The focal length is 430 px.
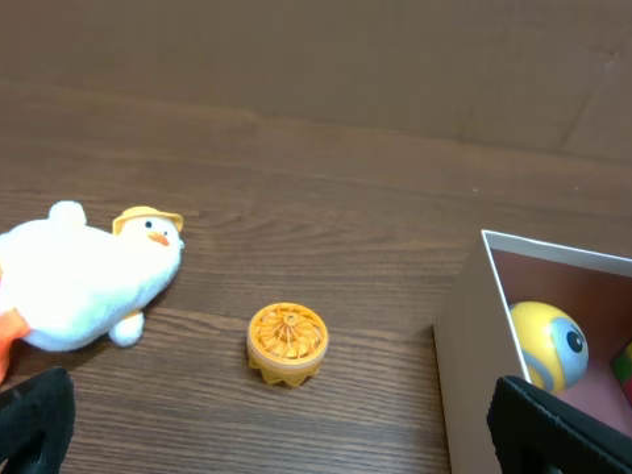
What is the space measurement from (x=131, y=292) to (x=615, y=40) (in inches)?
24.27

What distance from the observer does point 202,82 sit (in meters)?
0.56

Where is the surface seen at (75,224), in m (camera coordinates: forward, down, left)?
(0.256, -0.008, 0.150)

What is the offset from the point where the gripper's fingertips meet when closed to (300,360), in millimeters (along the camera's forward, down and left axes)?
(162, 40, 1)

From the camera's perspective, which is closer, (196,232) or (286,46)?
(196,232)

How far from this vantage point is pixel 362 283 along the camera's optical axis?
0.35 meters

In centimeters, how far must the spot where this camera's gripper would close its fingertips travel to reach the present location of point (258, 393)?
18.0

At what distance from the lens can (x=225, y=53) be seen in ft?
1.77

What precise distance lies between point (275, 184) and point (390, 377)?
0.24 meters

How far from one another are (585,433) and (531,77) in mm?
597

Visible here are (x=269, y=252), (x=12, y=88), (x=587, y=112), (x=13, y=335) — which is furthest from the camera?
(x=587, y=112)

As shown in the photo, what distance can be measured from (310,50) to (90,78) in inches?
11.79

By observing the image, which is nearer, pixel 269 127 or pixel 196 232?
pixel 196 232

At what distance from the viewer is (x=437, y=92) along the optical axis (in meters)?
0.58

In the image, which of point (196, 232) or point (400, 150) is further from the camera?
point (400, 150)

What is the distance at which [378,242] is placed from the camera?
0.40m

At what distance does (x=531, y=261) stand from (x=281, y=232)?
7.96 inches

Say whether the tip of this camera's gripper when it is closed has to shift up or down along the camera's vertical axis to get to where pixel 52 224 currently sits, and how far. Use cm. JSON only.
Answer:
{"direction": "up", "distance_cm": 4.2}

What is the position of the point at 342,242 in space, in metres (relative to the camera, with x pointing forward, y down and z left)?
(0.394, 0.006, -0.024)

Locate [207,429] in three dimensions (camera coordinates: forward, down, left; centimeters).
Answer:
(23.8, 11.0, 6.2)

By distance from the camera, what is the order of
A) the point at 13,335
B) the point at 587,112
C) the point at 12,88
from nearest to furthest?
the point at 13,335
the point at 12,88
the point at 587,112

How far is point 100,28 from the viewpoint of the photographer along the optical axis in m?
0.52

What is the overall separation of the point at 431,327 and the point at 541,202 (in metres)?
0.28

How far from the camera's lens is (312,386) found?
0.894ft

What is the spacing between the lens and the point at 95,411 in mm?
233

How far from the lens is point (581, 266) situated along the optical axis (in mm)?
282

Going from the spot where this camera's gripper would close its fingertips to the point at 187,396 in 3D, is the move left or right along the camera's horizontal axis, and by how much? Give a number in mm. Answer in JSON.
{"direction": "left", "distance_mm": 69}
